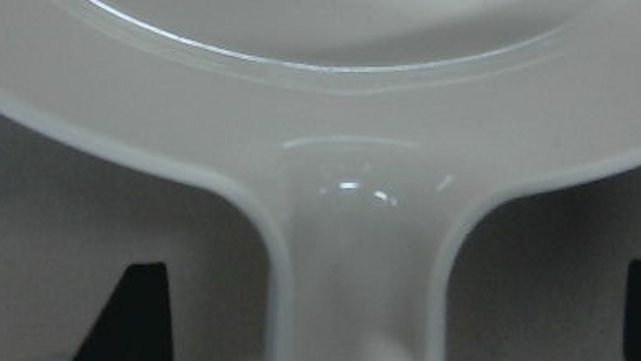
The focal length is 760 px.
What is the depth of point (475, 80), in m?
0.190
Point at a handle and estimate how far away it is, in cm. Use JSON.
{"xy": [367, 242], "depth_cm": 14.9}
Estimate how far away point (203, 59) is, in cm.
18.7
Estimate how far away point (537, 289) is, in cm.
21.2
